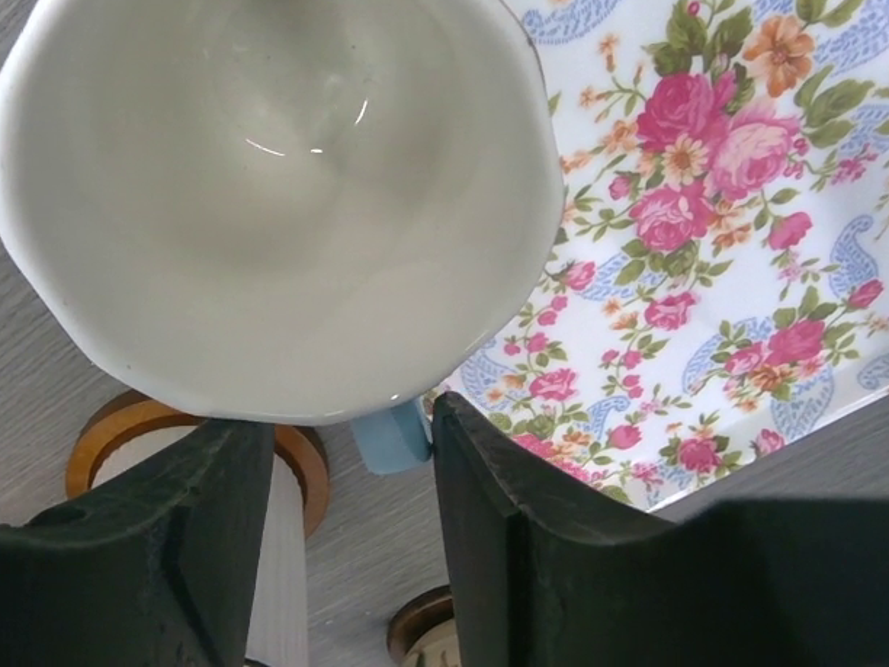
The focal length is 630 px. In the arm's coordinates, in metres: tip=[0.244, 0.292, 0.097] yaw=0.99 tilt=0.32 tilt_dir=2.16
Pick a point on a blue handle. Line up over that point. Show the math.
Blue handle: pixel (390, 430)
Spot straight below the gripper: (350, 402)
Gap right in the image ≈ 0.007 m
Gap up in the image ≈ 0.006 m (as if seen from straight overhead; perspective puts the point's pixel below the landing spot)
Image right, in the arm's axes = (cos(yaw), sin(yaw)) = (cos(0.99), sin(0.99)) = (0.549, 0.836)
Image up, in the arm's axes = (-sin(yaw), cos(yaw)) = (-0.836, 0.549)
Move = gap right × image right + gap up × image up = 0.007 × (0.549, 0.836) + 0.006 × (-0.836, 0.549) = (-0.001, 0.009) m
Target = tip + move = (0.244, 0.292) + (-0.001, 0.009) = (0.243, 0.301) m
Length of the move = √((-0.001)² + 0.009²) = 0.009 m
Lined up before moving (within 0.02 m)? 0.009 < 0.02, so yes
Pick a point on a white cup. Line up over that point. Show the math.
White cup: pixel (299, 307)
Spot straight below the gripper: (350, 402)
Gap right in the image ≈ -0.010 m
Gap up in the image ≈ 0.038 m
Image right, in the arm's axes = (cos(yaw), sin(yaw)) = (cos(0.99), sin(0.99)) = (0.549, 0.836)
Image up, in the arm's axes = (-sin(yaw), cos(yaw)) = (-0.836, 0.549)
Move = gap right × image right + gap up × image up = -0.010 × (0.549, 0.836) + 0.038 × (-0.836, 0.549) = (-0.037, 0.013) m
Target = tip + move = (0.244, 0.292) + (-0.037, 0.013) = (0.207, 0.305) m
Length of the move = √((-0.037)² + 0.013²) = 0.039 m
Lined up before moving (within 0.02 m)? 0.039 ≥ 0.02, so no
